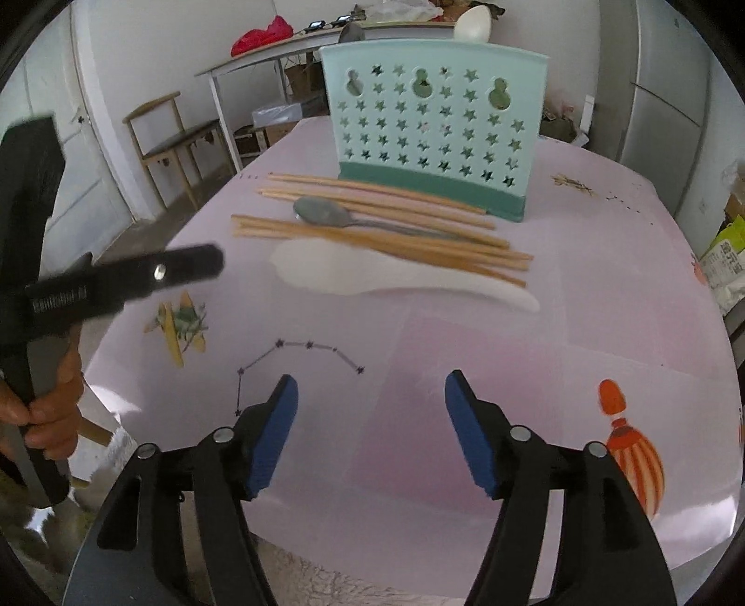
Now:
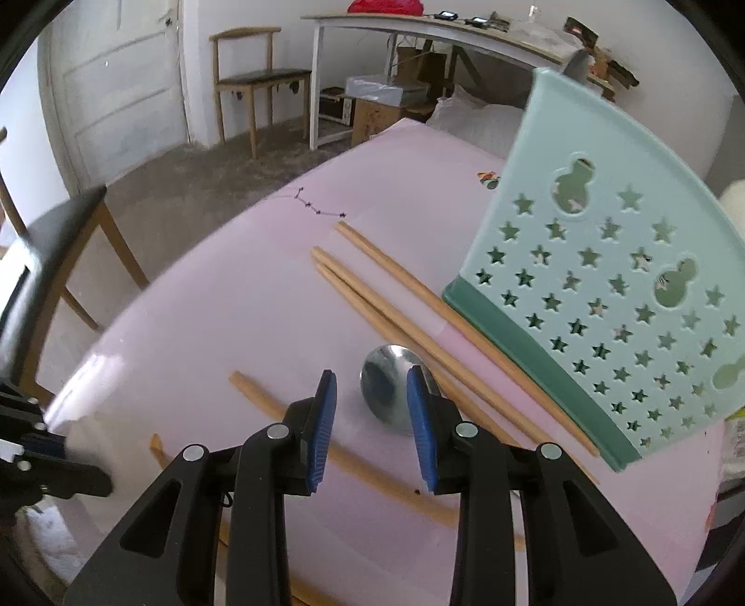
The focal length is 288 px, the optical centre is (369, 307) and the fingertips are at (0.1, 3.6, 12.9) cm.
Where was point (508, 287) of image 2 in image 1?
[379, 151]
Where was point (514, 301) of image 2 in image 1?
[387, 156]
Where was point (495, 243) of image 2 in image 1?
[344, 132]
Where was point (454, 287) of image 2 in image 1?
[344, 170]
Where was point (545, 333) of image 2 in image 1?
[412, 161]
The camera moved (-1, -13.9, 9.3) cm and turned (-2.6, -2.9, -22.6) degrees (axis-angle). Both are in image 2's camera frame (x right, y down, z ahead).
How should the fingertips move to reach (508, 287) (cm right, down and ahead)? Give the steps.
Same point in image 1: (379, 151)
Lens distortion: too large to triangulate
Depth by eye ≈ 14.2 cm
Right of the camera ≈ 7.5 cm
Down from the camera ≈ -1.1 cm
From the fingertips = (right, down, depth) - fingertips = (7.5, -1.1, 14.2) - (0.1, 3.6, 12.9) = (7.4, -4.7, 1.3) cm
Between the fingers? no
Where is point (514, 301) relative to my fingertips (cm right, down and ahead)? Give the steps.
Same point in image 1: (387, 156)
Lens distortion: too large to triangulate
Depth by eye ≈ 14.3 cm
Right of the camera ≈ 8.0 cm
Down from the camera ≈ -0.3 cm
From the fingertips = (right, down, depth) - fingertips = (8.0, -0.3, 14.3) - (0.1, 3.6, 12.9) = (7.9, -3.9, 1.4) cm
Between the fingers? no
